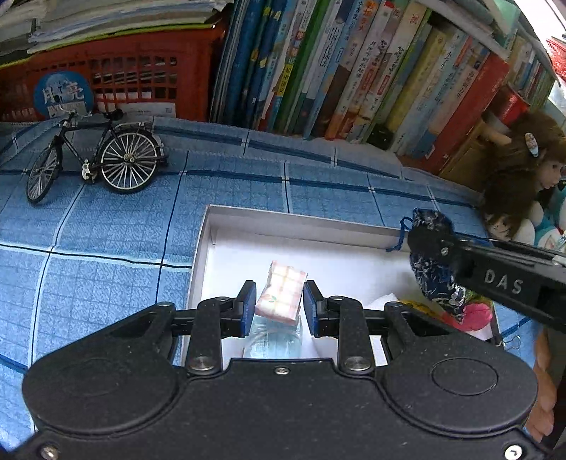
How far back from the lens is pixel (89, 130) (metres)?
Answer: It's about 0.218 metres away.
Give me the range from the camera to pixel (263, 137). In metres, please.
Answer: It's 0.287 metres away.
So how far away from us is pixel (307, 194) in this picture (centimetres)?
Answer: That's 28.1 centimetres.
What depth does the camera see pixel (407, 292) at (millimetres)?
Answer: Roughly 235 millimetres from the viewpoint.
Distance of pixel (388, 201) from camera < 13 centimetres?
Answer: no
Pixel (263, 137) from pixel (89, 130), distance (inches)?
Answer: Somewhere around 7.9 inches.
